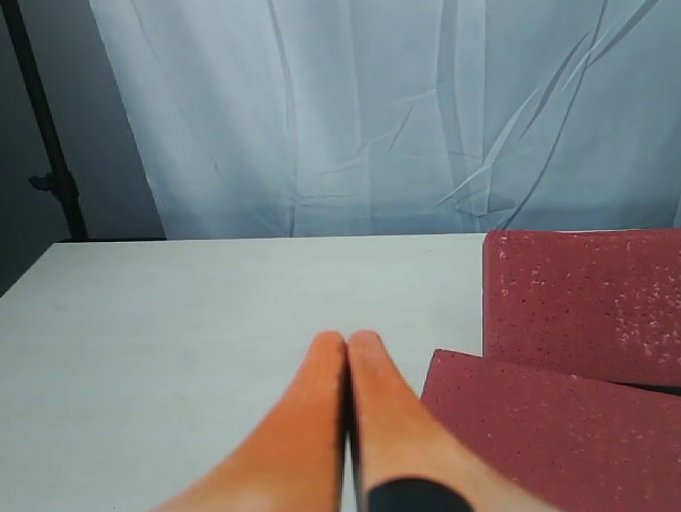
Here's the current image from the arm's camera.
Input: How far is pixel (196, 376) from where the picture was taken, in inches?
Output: The depth is 19.2 in.
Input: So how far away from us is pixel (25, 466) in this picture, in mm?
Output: About 417 mm.
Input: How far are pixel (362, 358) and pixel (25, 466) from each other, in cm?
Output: My estimate is 42.2 cm.
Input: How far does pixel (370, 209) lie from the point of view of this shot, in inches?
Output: I'd estimate 28.1 in.
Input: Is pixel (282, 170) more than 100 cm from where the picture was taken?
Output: no
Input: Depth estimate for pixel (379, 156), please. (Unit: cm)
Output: Somewhere near 67.2 cm.
